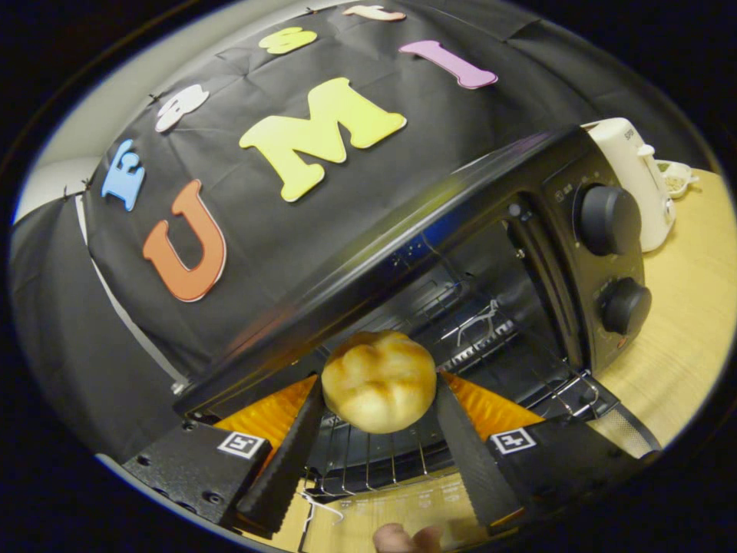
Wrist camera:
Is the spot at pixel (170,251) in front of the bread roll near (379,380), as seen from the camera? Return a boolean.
False
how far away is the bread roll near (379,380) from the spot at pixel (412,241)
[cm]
Approximately 8.5 centimetres
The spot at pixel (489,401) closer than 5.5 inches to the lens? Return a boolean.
True
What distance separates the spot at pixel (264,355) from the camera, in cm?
Approximately 8.6 centimetres
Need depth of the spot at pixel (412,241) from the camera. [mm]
Approximately 75 millimetres
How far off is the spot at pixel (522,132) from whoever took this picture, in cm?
Approximately 43.4 centimetres
